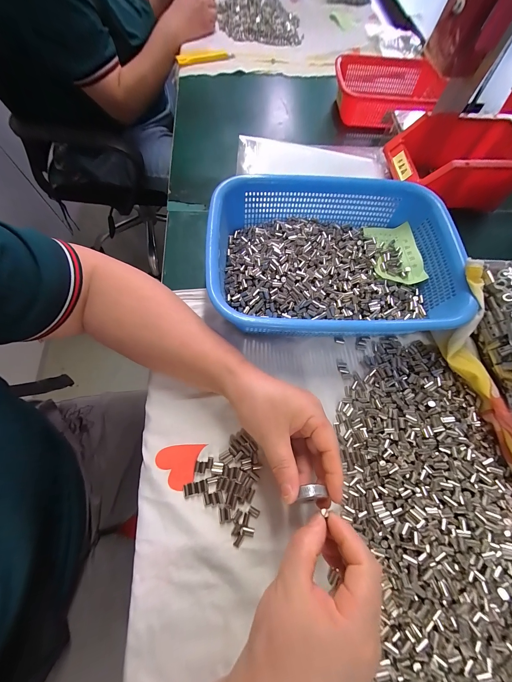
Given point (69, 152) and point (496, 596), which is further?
point (69, 152)

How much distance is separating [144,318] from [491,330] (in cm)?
35.4

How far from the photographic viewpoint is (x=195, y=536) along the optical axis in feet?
0.759

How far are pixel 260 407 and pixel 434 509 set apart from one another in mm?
195

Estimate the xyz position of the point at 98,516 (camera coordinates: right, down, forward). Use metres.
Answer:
(-0.232, 0.260, 0.376)

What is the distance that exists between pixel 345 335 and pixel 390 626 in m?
0.267

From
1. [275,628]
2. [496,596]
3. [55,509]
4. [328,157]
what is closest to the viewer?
[275,628]

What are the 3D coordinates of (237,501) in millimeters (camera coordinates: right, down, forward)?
(-18, 155, 246)

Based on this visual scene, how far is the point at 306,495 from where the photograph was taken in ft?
0.639

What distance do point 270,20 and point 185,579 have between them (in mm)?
1031

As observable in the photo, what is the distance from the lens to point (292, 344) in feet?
1.009

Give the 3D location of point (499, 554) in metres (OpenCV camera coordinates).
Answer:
(0.216, 0.190, 0.226)

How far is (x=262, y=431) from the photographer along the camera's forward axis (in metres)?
0.214

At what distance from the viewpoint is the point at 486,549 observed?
226mm

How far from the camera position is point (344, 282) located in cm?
32.1

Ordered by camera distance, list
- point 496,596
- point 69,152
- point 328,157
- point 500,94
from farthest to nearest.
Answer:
point 69,152 > point 500,94 > point 328,157 > point 496,596

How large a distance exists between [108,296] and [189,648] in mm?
307

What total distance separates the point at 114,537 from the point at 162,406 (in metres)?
0.309

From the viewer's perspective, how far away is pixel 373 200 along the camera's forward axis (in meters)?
0.339

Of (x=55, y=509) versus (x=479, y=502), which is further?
(x=55, y=509)

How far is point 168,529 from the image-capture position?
0.764 ft

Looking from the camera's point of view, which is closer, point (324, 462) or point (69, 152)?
point (324, 462)

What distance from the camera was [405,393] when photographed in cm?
28.4
